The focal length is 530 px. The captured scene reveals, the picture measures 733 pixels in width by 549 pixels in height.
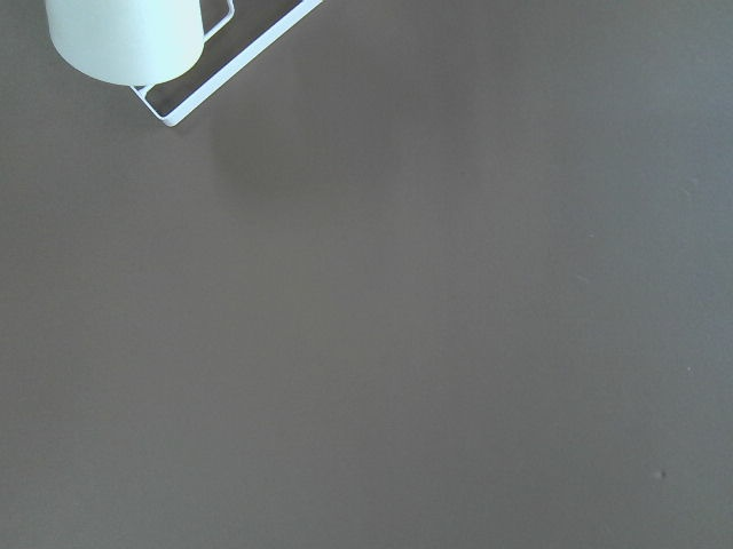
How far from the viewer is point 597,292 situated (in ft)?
1.151

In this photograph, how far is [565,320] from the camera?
1.148 ft

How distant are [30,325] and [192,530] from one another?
6.80 inches

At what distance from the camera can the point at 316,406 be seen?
348mm

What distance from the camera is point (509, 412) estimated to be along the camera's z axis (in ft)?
1.136

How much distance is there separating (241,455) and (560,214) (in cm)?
26.3

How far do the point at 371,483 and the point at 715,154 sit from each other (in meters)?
0.316

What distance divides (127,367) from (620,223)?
339 mm

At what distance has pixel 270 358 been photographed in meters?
0.350

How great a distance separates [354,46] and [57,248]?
0.794 ft

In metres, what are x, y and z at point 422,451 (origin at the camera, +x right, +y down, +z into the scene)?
(0.036, 0.113, 0.345)

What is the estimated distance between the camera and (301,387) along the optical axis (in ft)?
1.144

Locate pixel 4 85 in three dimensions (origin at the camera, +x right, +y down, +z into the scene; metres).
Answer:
(-0.250, -0.133, 0.364)

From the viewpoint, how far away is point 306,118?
14.19 inches

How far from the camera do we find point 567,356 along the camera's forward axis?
34.8 cm

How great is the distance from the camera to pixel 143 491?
1.134ft

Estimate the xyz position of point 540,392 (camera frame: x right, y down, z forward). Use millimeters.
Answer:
(113, 75, 347)
